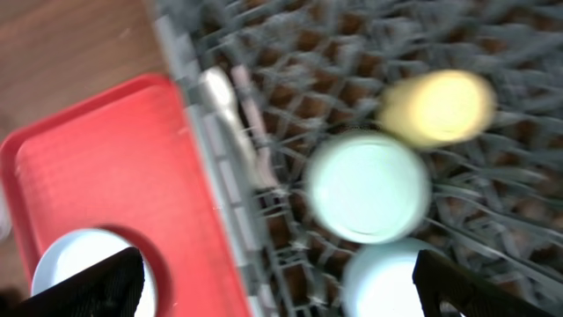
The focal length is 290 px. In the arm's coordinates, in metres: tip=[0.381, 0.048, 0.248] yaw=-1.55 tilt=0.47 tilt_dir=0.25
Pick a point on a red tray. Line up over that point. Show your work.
Red tray: at (97, 167)
Where the gripper would land: (304, 193)
Gap right in the image ≈ -0.292 m
Gap up in the image ≈ 0.030 m
Image right, in the arm's axes = (cos(yaw), sin(yaw)) = (cos(-1.55), sin(-1.55)) = (0.021, -1.000)
Image up, in the arm's axes = (-sin(yaw), cos(yaw)) = (1.000, 0.021)
Move = gap right × image right + gap up × image up = -0.292 × (0.021, -1.000) + 0.030 × (1.000, 0.021) = (0.024, 0.293) m
Goal = tip + move = (0.381, 0.048) + (0.024, 0.293) = (0.405, 0.341) m
Distance to move = √(0.024² + 0.293²) = 0.294 m
Lined up already (within 0.02 m)? 0.294 ≥ 0.02, so no
